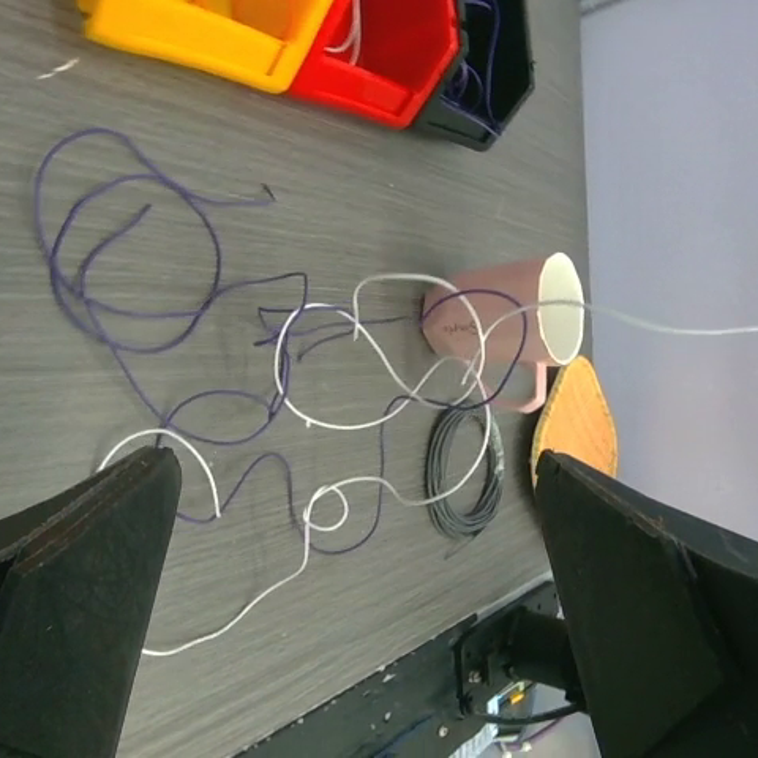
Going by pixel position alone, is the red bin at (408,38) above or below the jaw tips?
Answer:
above
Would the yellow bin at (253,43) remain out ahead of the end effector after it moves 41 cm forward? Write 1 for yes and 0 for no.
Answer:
0
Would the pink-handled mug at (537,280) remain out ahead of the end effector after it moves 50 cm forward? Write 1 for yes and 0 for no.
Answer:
0
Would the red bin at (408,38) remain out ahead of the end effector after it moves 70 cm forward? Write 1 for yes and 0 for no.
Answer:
0
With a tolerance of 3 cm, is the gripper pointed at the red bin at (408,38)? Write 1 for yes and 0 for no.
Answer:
0
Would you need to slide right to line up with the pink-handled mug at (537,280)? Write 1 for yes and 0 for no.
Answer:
1
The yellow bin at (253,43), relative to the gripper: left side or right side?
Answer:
left
